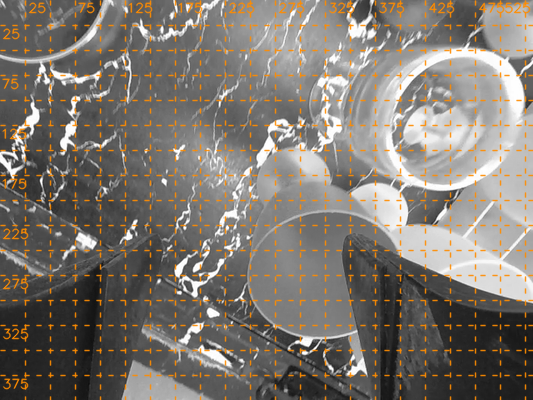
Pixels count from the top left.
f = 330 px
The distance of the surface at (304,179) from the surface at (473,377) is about 262 millimeters.
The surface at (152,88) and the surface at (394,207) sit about 261 millimeters from each other.
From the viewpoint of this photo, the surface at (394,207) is 334 millimeters away.
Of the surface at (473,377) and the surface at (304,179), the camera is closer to the surface at (473,377).
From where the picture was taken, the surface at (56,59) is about 281 millimeters away.
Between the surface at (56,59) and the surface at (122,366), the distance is 282 millimeters.
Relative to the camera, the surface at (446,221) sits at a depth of 339 millimeters.
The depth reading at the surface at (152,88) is 292 millimeters.
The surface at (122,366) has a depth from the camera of 110 millimeters.
